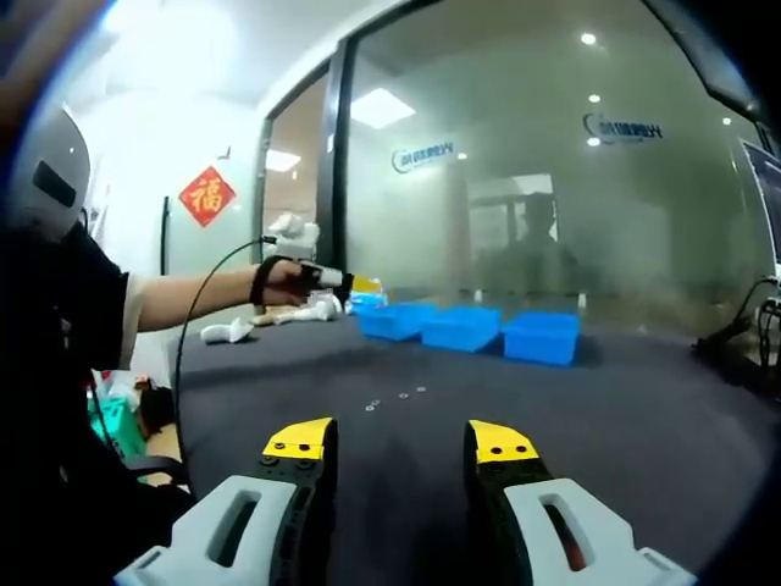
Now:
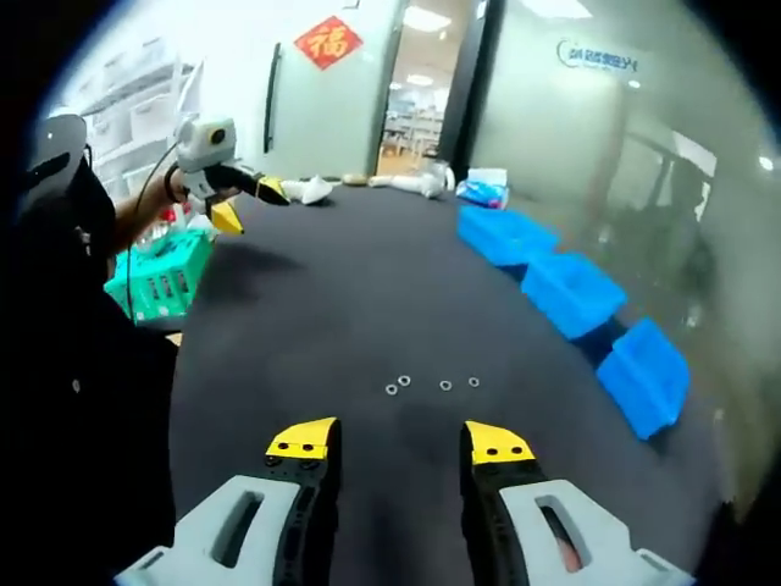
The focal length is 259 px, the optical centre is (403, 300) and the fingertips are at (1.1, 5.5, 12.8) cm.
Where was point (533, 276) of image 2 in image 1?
[429, 329]
